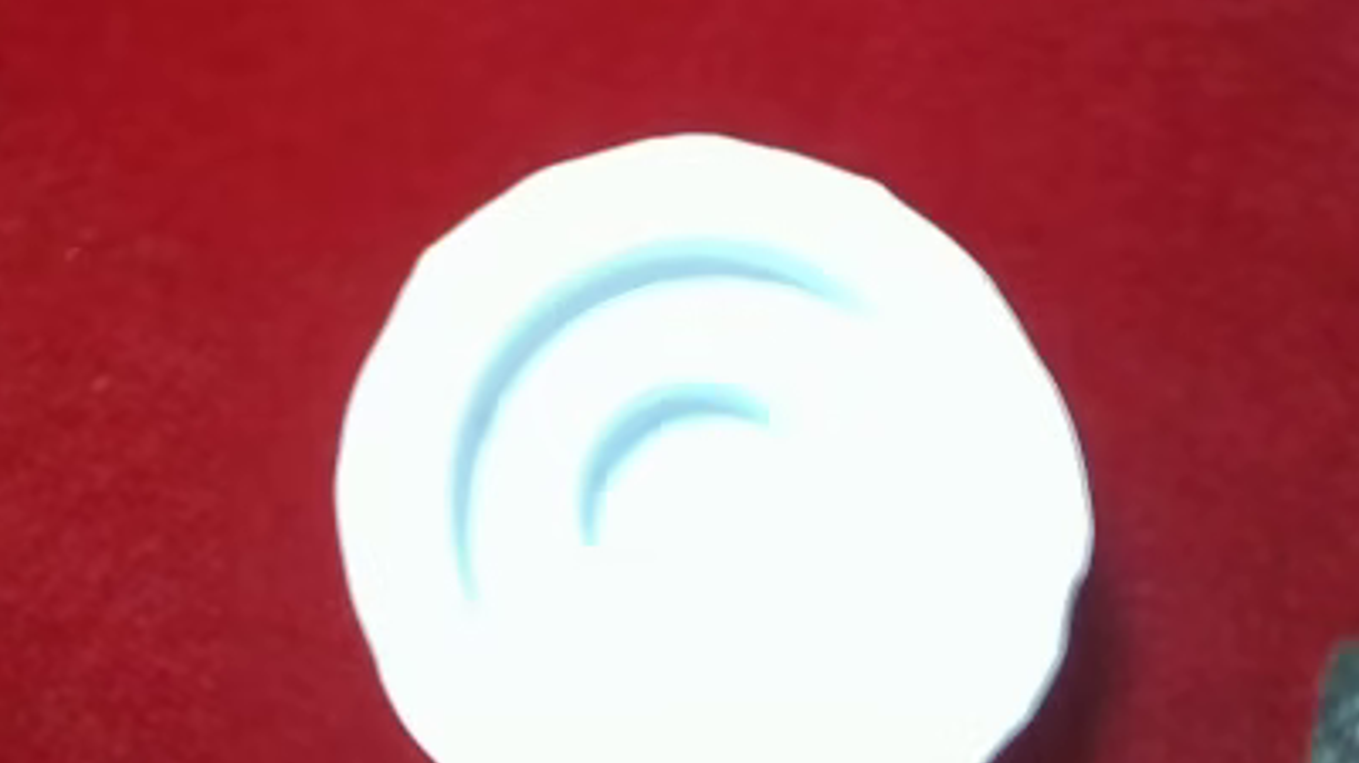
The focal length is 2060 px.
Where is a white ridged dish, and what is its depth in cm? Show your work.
Location: (716, 500)
Edge pixels: (355, 394), (1069, 633)
Apparent span = √((1069 - 355)² + (633 - 394)²) = 753 px
Actual span ≈ 10.2 cm
Distance = focal length × actual span / apparent span = 2060 × 10.2 / 753 = 27.9 cm
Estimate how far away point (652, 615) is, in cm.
29.7
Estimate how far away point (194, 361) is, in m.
0.327
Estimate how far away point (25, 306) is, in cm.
32.9
